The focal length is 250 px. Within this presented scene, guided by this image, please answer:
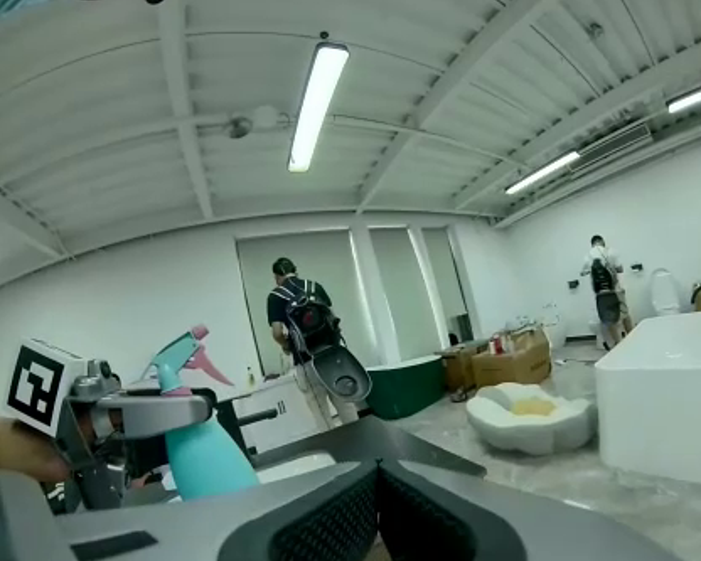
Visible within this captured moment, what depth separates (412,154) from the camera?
2.911 metres

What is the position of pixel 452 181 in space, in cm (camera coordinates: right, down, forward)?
(147.0, -152.5, 360.6)

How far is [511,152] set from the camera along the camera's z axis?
2.959m

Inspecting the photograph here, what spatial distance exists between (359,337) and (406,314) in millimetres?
798

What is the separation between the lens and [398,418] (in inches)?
96.92

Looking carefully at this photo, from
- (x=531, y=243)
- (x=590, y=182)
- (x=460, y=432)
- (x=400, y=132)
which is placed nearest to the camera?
(x=460, y=432)

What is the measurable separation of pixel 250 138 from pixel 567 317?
16.668ft

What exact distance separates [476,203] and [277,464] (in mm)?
4840

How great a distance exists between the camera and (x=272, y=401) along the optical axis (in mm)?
2234

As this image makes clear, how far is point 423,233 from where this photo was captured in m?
4.188

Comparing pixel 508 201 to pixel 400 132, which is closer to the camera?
pixel 400 132

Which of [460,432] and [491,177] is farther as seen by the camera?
[491,177]

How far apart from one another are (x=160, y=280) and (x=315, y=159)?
2.163 m

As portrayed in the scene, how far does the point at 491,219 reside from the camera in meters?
4.737

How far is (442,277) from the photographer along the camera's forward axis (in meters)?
4.083

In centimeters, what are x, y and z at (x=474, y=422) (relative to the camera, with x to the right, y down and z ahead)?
(84.1, 94.0, 142.0)

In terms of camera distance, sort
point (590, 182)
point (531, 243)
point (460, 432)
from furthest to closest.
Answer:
point (531, 243) > point (590, 182) > point (460, 432)

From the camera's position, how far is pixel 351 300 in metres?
3.449

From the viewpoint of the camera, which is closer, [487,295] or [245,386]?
[245,386]

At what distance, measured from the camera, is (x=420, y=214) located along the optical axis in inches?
163.00

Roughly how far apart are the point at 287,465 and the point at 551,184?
16.364 feet

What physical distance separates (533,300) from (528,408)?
341.9cm

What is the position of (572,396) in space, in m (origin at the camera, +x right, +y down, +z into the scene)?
(2.021, 0.972, 1.647)
